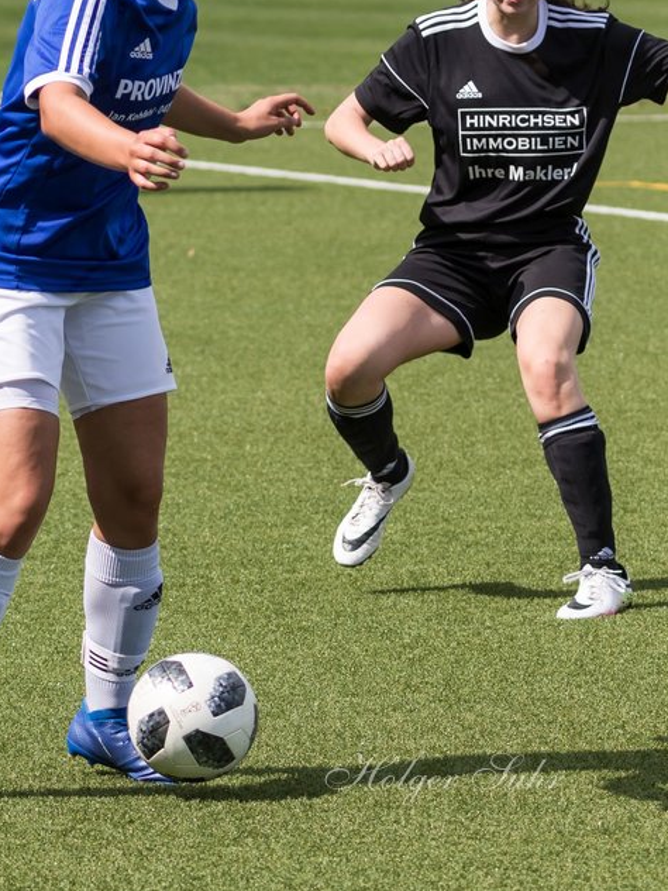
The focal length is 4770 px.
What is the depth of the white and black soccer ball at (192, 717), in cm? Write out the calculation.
Edges: (127, 715), (258, 715)
True span: about 24.6 cm
Span in the image = 258 - 127 = 131 px
Depth = focal length * true span / span in the image = 4770 * 24.6 / 131 = 895.7 cm
